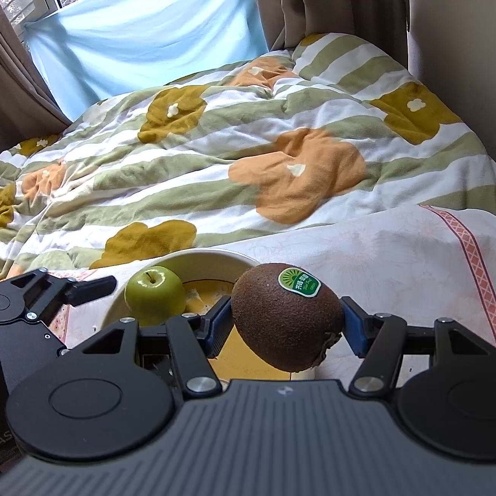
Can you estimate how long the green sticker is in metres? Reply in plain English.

About 0.019 meters.

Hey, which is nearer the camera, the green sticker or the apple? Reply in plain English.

I'd say the green sticker.

